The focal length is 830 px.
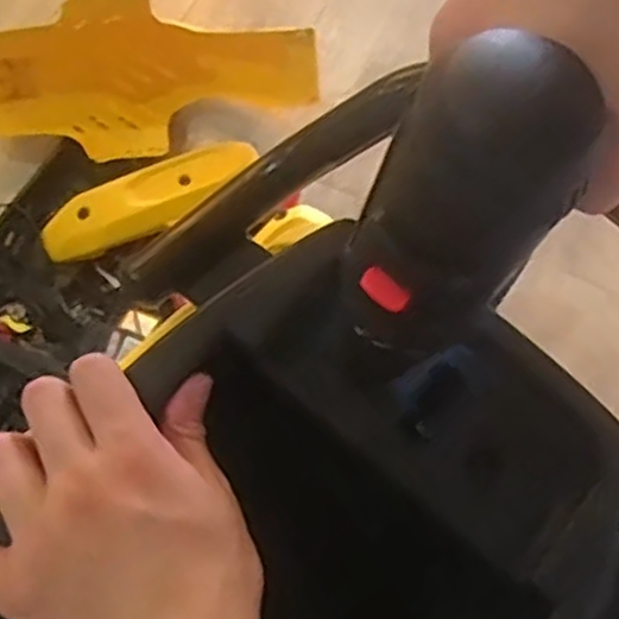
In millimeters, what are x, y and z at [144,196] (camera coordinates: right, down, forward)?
(-212, -145, 1060)

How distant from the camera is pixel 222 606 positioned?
0.314m

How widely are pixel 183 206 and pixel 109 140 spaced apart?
0.151 meters

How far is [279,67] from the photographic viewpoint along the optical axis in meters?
1.082

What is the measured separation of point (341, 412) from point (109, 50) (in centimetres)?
97.7

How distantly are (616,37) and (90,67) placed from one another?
111.2 centimetres

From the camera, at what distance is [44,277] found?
3.532 ft

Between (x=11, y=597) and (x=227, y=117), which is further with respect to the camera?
(x=227, y=117)

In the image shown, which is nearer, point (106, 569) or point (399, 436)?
point (106, 569)

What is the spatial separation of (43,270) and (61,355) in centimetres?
12.0

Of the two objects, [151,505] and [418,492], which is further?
[418,492]

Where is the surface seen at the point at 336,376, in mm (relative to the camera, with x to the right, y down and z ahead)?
(12, 30, 373)

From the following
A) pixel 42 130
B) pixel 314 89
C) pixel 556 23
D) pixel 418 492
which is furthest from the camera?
pixel 42 130

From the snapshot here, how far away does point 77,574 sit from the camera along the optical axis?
0.308 metres

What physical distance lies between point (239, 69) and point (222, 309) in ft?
2.840

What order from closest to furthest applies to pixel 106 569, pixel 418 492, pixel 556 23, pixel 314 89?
1. pixel 556 23
2. pixel 106 569
3. pixel 418 492
4. pixel 314 89

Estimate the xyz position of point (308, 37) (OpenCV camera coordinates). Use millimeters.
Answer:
(-2, -333, 1014)

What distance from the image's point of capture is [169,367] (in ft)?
1.192

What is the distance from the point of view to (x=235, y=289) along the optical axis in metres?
0.364

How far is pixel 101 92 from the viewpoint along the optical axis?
1225 millimetres

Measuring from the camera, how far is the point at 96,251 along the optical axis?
3.493 ft

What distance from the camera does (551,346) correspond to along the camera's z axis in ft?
3.566

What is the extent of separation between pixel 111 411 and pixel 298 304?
94 mm
